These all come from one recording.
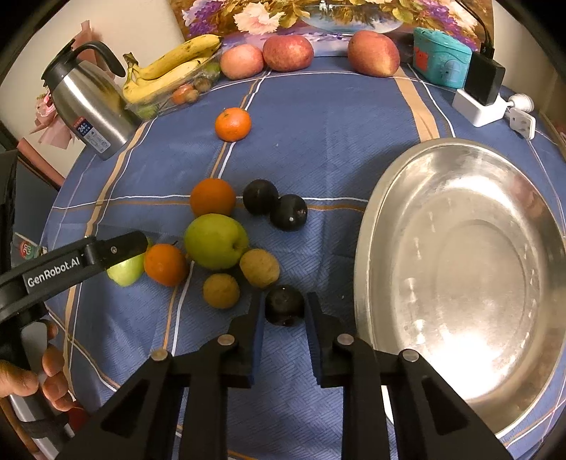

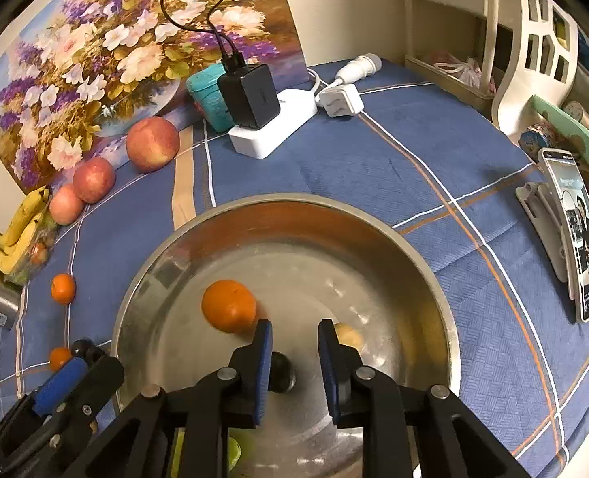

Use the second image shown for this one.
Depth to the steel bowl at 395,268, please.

0.145 m

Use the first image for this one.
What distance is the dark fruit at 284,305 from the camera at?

0.120 m

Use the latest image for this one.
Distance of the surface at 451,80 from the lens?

0.317 m

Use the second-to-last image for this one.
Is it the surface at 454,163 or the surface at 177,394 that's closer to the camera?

The surface at 177,394

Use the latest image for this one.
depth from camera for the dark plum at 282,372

0.126 m

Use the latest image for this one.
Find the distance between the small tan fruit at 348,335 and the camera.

0.128 m

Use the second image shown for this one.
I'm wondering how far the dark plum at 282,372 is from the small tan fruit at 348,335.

0.043 m

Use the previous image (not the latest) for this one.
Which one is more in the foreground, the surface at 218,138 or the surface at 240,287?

The surface at 240,287

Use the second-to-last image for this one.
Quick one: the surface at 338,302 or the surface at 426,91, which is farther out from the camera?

The surface at 426,91

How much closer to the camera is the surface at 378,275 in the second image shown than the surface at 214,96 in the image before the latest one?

0.111 m

